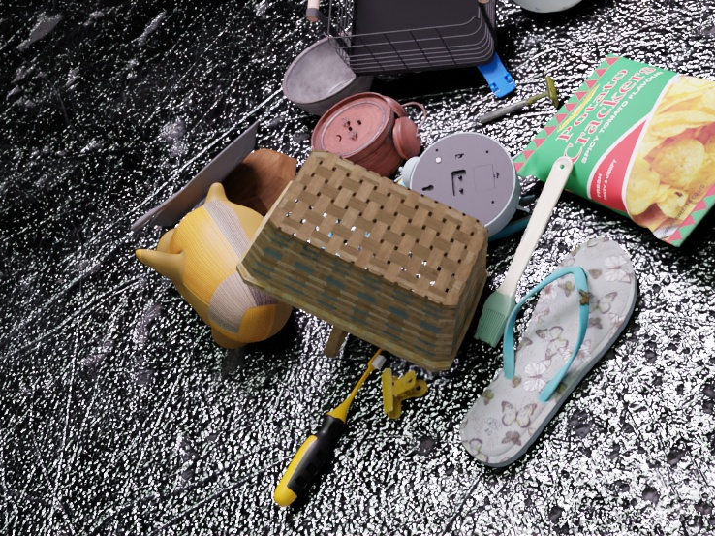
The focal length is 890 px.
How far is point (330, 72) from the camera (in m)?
1.278
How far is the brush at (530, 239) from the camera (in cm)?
94.5
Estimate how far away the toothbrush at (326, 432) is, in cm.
94.1
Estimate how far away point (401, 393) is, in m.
0.918
